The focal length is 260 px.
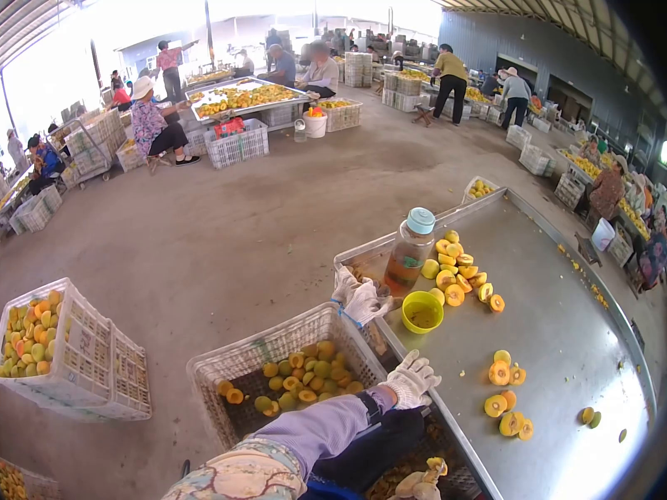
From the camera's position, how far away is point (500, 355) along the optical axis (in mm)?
564

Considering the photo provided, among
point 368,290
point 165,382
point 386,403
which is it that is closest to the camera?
point 386,403

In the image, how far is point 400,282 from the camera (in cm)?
68.1

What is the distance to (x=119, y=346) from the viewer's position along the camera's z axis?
2.224 feet

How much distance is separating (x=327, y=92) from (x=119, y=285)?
2952mm

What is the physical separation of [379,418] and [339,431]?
0.461 feet

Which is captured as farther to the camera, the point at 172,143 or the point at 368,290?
the point at 172,143

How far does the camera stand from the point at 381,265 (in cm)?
80.8

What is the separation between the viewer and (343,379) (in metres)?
0.840

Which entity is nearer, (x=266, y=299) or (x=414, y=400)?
(x=414, y=400)

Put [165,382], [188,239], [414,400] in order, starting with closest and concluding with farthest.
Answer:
1. [414,400]
2. [165,382]
3. [188,239]

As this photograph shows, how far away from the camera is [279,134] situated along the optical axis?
252.8cm

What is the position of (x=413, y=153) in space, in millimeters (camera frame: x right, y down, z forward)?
(802, -940, 2309)

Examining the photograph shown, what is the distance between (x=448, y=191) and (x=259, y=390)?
1.848 metres

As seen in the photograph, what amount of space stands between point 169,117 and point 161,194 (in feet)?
2.741

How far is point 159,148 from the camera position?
1802 mm

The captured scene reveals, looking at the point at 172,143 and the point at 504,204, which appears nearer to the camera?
the point at 504,204

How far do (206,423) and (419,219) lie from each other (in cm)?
76.8

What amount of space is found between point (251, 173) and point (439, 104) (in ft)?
9.381

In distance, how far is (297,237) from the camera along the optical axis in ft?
4.664

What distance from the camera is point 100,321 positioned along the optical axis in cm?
60.0

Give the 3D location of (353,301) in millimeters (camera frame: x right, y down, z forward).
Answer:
(50, 123, 610)

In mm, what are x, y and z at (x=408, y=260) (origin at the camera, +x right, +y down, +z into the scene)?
(189, 26, 621)
